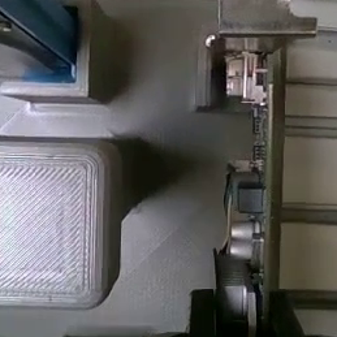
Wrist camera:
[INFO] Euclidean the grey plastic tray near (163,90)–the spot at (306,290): 110 millimetres
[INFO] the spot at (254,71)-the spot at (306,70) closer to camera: the spot at (254,71)
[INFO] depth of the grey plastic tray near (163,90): 220 millimetres
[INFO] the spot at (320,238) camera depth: 228 millimetres
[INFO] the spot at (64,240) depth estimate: 83 millimetres
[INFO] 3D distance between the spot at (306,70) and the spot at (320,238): 76 millimetres
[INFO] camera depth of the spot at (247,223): 150 millimetres
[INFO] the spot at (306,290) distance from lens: 230 millimetres
